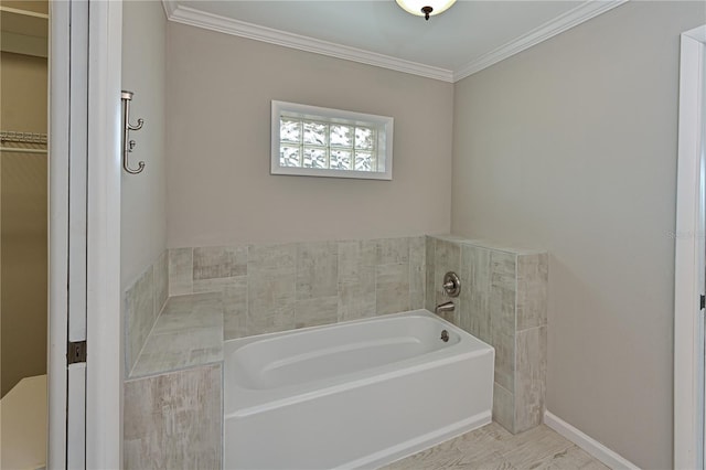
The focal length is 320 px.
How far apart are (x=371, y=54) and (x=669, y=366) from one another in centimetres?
261

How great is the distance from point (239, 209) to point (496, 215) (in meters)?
1.90

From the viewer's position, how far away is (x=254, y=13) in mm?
1985

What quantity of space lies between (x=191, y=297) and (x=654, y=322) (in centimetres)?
257

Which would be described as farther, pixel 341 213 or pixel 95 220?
pixel 341 213

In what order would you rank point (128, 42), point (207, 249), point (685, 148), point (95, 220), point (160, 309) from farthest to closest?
point (207, 249), point (160, 309), point (685, 148), point (128, 42), point (95, 220)

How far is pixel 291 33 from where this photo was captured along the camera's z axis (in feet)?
7.23

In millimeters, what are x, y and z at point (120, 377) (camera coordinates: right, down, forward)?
(-765, 471, 1049)

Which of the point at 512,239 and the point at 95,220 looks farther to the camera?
the point at 512,239

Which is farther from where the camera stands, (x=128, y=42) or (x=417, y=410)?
(x=417, y=410)

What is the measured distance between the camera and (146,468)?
3.78ft

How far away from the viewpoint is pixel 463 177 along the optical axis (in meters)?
2.78

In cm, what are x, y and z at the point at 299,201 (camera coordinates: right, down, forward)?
(-40, -25, 237)

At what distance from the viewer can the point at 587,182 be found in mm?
1819

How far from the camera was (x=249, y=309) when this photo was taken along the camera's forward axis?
224cm

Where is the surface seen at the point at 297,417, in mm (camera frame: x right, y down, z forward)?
(-268, 878, 1531)

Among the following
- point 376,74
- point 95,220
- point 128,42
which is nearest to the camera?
point 95,220

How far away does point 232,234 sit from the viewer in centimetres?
219

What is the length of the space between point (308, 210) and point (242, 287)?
0.72 meters

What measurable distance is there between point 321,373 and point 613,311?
183 centimetres

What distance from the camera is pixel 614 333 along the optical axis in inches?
66.9

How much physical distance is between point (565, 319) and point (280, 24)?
2611 mm

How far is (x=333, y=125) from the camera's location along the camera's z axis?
2541mm
